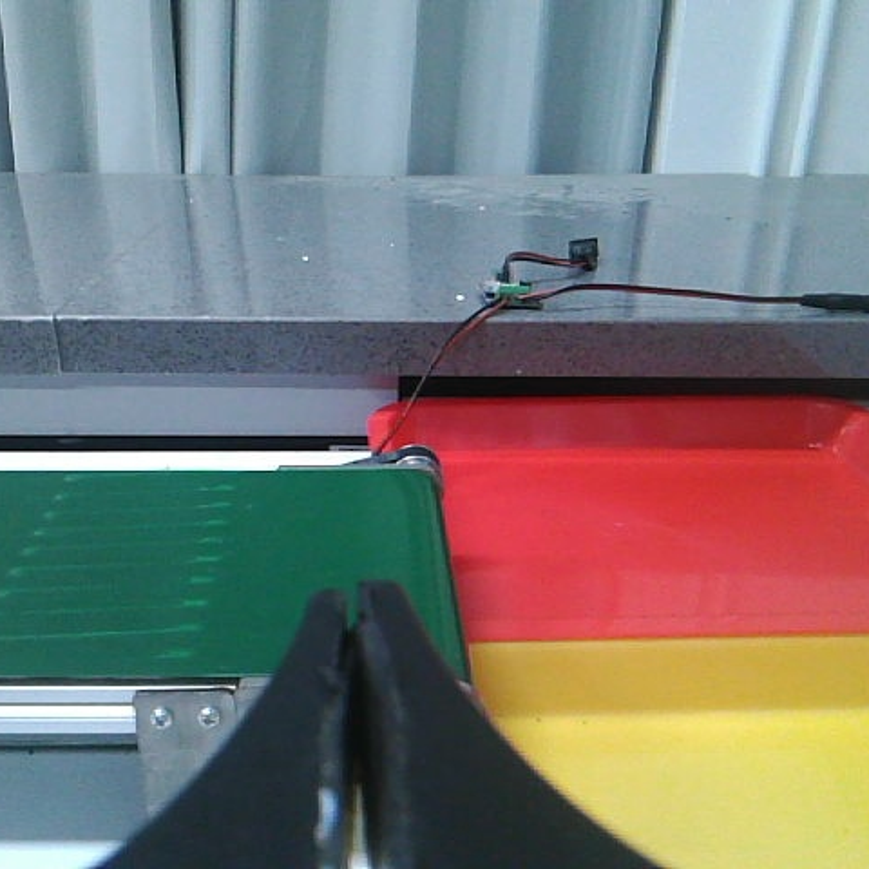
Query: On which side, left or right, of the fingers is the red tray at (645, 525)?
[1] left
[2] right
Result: [2] right
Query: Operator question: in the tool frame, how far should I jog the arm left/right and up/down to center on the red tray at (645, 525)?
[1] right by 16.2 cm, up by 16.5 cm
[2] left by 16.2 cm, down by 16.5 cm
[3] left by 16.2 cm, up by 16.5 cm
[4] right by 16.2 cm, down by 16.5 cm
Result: [4] right by 16.2 cm, down by 16.5 cm
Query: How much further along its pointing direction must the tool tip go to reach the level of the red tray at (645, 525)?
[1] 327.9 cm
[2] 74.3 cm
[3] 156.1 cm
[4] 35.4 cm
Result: [4] 35.4 cm
